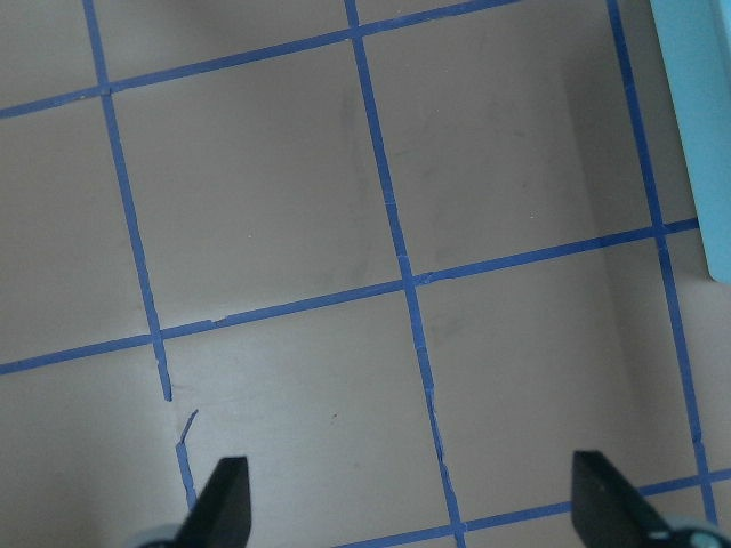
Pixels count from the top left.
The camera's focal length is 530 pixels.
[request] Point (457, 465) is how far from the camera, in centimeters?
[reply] 50.7 cm.
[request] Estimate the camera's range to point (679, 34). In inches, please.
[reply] 17.9 in.
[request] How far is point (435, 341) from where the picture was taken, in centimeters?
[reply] 50.3 cm.
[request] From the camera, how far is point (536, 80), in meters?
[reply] 0.492 m.
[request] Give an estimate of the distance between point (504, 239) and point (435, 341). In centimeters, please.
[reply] 11.7 cm.
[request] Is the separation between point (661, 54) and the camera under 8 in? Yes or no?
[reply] No.
